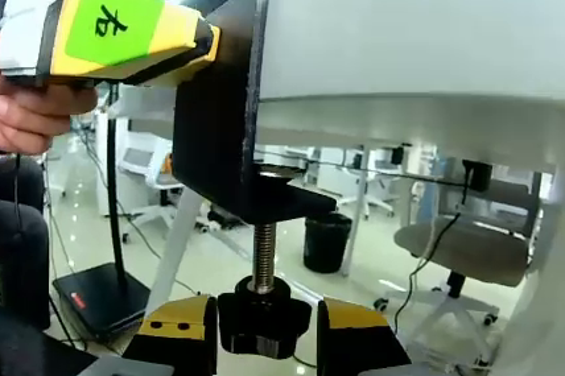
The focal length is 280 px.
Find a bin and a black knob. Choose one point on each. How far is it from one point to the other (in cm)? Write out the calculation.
Bin: at (330, 242), depth: about 139.9 cm
Black knob: at (263, 325), depth: about 8.6 cm
Gap in the image plane: about 46.7 cm
Depth gap = 139.9 - 8.6 = 131.3 cm
Straight-line distance = sqrt(gap in the image plane^2 + depth gap^2) = sqrt(46.7^2 + 131.3^2) = 139.4 cm
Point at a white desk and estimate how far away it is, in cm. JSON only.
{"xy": [473, 33], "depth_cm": 2.5}
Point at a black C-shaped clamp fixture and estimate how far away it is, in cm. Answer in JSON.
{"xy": [215, 137], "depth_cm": 6.8}
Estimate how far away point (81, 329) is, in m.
0.665
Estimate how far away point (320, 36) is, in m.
0.046
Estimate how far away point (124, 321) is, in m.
0.728
